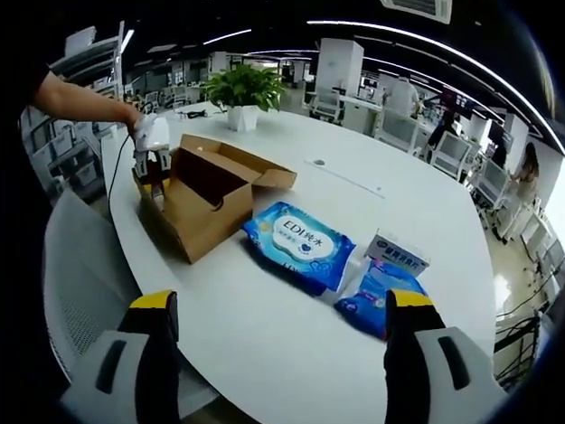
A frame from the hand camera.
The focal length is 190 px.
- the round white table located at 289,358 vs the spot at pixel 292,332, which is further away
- The spot at pixel 292,332
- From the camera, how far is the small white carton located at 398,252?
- 27.8 centimetres
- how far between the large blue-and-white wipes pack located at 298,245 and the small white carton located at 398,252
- 17.4 centimetres
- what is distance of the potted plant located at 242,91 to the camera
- 65.6 centimetres
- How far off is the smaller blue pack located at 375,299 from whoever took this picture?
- 21.9 centimetres
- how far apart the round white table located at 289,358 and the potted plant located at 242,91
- 84.0 centimetres
